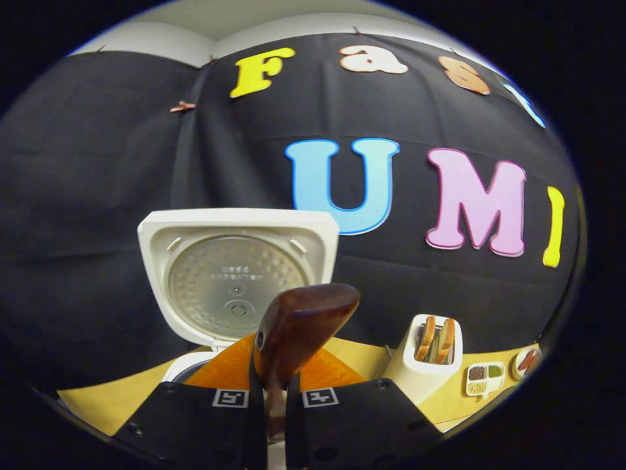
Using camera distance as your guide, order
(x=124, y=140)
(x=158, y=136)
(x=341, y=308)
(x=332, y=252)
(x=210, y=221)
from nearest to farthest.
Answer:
(x=341, y=308), (x=210, y=221), (x=332, y=252), (x=124, y=140), (x=158, y=136)

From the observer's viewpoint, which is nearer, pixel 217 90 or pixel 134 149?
pixel 134 149

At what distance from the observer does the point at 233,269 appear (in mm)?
234

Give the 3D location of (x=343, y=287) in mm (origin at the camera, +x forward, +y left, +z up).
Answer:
(81, -13, -23)

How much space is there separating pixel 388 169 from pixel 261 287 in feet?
1.562

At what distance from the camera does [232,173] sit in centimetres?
71.2

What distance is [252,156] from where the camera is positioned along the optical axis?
0.693 metres

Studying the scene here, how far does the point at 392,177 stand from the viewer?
20.70 inches

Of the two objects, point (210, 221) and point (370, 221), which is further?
point (370, 221)

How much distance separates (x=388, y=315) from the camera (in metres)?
0.606

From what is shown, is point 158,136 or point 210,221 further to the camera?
point 158,136

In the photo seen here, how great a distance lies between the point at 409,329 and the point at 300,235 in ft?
1.178

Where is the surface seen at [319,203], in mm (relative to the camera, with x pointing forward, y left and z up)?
(610, -22, 103)

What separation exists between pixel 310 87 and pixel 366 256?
0.671 meters

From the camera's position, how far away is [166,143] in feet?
2.422

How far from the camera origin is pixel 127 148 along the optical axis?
550 mm

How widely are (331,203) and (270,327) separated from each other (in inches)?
21.80

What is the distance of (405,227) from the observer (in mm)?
530

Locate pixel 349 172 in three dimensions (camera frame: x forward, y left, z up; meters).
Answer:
(0.569, -0.109, 0.199)

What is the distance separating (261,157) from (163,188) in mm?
521

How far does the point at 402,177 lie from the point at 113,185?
3.385 feet

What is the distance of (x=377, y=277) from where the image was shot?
0.617 m

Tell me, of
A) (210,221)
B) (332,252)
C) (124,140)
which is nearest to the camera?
(210,221)
